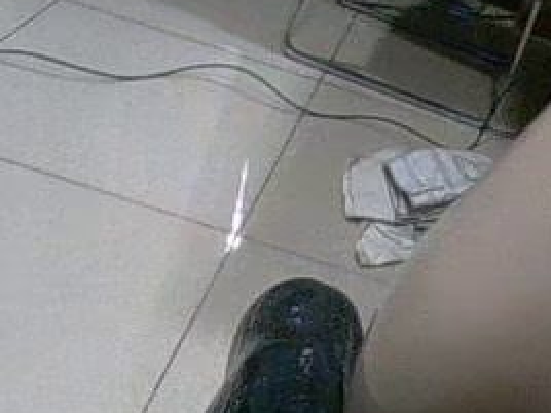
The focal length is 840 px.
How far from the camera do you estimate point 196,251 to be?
1.104 metres

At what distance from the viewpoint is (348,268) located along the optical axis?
44.49 inches

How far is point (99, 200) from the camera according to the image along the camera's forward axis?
3.773 ft

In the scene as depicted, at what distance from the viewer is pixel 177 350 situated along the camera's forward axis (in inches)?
37.98

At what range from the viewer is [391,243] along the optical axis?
1.174 m

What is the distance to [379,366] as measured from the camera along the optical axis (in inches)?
2.49

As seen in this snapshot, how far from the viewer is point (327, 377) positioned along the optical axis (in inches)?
2.66

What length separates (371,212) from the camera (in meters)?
1.217

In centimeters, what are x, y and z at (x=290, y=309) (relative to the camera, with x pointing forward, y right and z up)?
(8.0, 0.2, -1.0)

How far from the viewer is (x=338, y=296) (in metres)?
0.092

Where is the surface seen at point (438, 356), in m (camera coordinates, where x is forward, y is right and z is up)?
(0.058, 0.012, -0.011)

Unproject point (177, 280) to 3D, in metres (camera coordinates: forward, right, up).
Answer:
(1.053, -0.120, -0.093)
